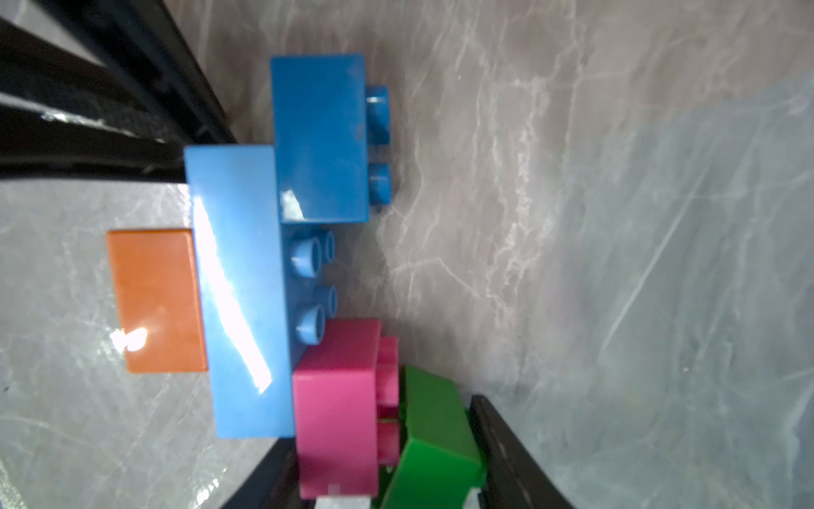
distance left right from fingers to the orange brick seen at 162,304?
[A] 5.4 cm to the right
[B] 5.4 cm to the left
B
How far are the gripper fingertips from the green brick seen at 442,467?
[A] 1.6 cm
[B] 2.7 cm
B
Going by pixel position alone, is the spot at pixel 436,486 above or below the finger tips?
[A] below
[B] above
A
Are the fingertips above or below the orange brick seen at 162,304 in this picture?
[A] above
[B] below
B
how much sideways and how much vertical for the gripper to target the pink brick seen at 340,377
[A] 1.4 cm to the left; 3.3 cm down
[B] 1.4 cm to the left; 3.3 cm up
B
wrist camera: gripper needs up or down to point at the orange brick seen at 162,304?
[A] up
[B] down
A
